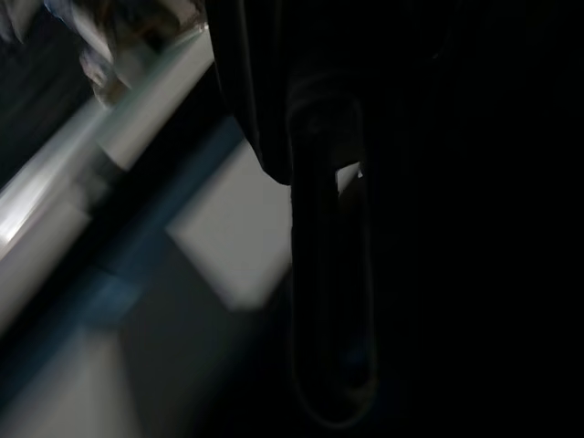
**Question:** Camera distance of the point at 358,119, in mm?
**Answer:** 58 millimetres, roughly.

